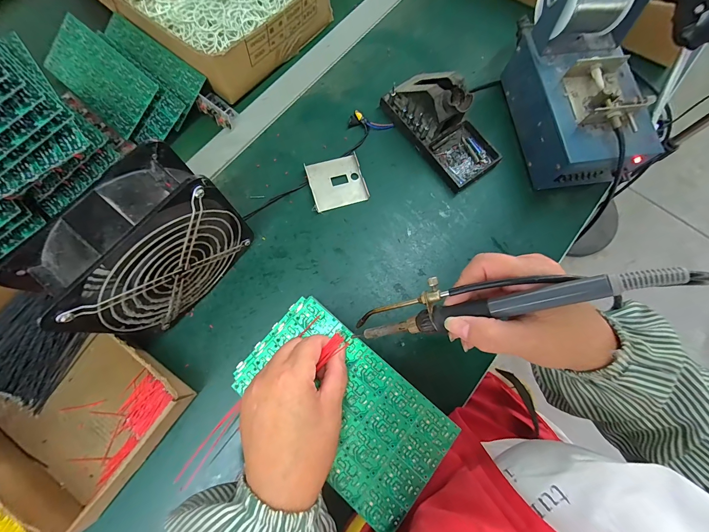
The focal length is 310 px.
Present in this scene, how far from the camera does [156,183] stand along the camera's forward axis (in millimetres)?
244

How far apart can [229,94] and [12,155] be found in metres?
0.232

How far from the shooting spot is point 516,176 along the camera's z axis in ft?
1.347

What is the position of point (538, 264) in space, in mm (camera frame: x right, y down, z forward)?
(120, -1, 201)

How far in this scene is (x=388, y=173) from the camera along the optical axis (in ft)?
1.323

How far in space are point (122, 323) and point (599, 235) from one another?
157.8cm

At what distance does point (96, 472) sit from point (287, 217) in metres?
0.328

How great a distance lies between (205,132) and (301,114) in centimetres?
13.3

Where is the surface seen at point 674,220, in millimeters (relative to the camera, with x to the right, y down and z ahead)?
(1398, -198, 1347)

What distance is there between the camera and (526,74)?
0.394 m

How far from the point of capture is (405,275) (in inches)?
14.58

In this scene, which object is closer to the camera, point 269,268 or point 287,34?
point 269,268

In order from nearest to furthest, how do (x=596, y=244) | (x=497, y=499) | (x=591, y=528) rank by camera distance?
1. (x=591, y=528)
2. (x=497, y=499)
3. (x=596, y=244)

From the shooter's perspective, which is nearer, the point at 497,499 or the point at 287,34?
the point at 497,499

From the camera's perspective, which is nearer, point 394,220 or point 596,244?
point 394,220

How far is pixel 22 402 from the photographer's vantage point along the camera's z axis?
1.036 ft

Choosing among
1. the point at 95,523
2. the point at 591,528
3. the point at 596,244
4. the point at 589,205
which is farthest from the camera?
the point at 596,244

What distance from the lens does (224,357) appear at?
341 mm

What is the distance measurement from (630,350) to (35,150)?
1.803 ft

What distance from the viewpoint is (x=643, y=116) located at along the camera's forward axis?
0.357m

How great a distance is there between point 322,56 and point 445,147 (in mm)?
230

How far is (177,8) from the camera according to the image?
1.481ft

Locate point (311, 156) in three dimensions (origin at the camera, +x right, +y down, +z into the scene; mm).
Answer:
(-57, -144, 406)
